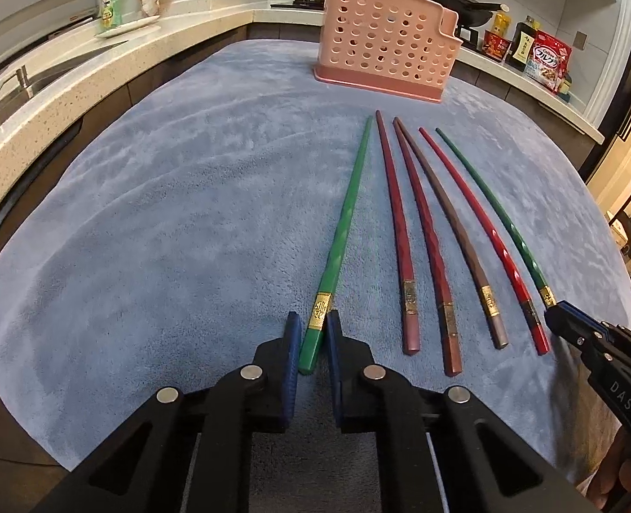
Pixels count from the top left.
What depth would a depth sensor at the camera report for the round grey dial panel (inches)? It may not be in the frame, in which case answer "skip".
skip
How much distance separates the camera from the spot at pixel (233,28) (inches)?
18.6 inches
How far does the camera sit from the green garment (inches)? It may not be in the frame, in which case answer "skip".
skip
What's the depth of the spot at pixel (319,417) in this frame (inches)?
4.1 inches
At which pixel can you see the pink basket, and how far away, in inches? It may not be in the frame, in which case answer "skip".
(384,41), 9.8 inches
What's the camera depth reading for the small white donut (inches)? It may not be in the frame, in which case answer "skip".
skip
